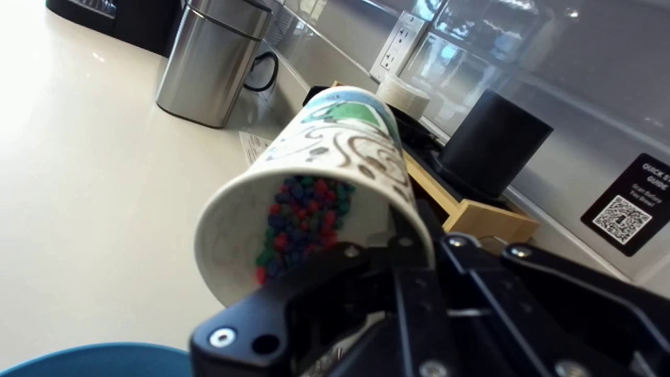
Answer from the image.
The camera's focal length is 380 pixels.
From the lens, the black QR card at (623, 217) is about 33.9cm away.
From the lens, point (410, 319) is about 8.4cm away.
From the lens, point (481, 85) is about 48.5cm away.
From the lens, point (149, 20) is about 81.1cm away.
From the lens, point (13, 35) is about 59.4cm away.
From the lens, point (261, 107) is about 90.2cm away.
